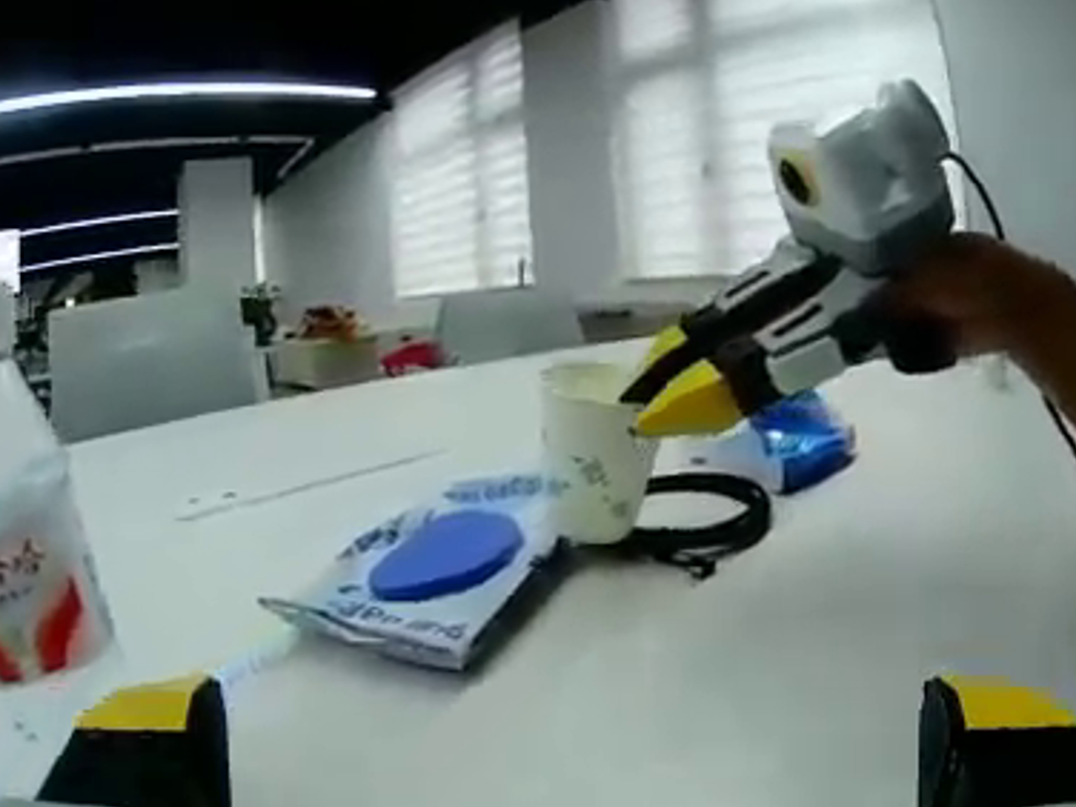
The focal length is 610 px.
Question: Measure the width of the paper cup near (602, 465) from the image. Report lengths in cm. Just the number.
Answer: 5.6

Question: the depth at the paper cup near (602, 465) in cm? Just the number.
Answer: 30.7

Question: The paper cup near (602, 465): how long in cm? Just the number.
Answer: 10.2

